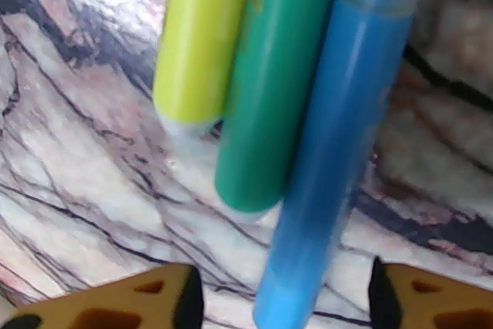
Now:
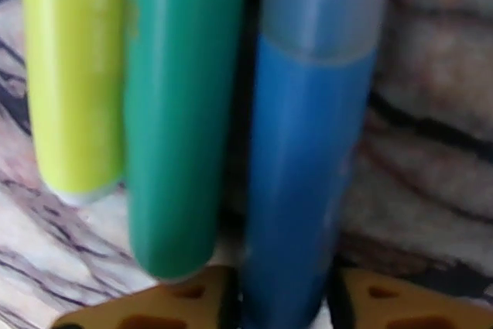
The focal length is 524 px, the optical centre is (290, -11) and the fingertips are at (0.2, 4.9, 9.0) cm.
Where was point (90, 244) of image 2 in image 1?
[170, 191]
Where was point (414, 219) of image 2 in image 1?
[444, 171]
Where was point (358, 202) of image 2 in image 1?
[402, 152]
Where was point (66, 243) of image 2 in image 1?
[146, 191]
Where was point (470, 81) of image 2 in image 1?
[490, 53]
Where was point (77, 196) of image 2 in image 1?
[186, 126]
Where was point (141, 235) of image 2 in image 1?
[230, 173]
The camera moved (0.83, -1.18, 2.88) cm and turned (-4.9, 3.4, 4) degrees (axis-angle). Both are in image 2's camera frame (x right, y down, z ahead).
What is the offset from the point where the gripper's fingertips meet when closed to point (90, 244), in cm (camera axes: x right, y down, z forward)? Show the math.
In image 1: (170, 191)
Lens distortion: too large to triangulate
Depth ≈ 9.5 cm
Right of the camera ≈ -4.3 cm
Down from the camera ≈ 5.4 cm
Offset = (right, down, depth) - fingertips = (-4.3, 5.4, 9.5) - (0.2, 4.9, 9.0) = (-4.5, 0.5, 0.5) cm
If I closed now, would that point be between the fingertips? maybe
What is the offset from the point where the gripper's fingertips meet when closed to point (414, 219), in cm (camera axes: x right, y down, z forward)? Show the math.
In image 1: (444, 171)
Lens distortion: small
Corrected for the turn = (444, 171) rotated by (4.9, -3.4, -4) degrees = (418, 110)
Disparity in y = 110 - 219 = -109 px
Pixels from centre = 110 - (-11) = 121 px
Depth = (focal length · move down - pixels from centre · move ahead) / disparity = (524 · (-1.18) - 121 · 2.88) / (-109) = (-618.32 - 348.48) / (-109) = -966.8 / (-109) = 8.9 cm
Right of the camera ≈ 2.3 cm
Down from the camera ≈ 4.3 cm
Offset = (right, down, depth) - fingertips = (2.3, 4.3, 8.9) - (0.2, 4.9, 9.0) = (2.1, -0.6, -0.1) cm
If I closed now, would that point be between the fingertips? maybe
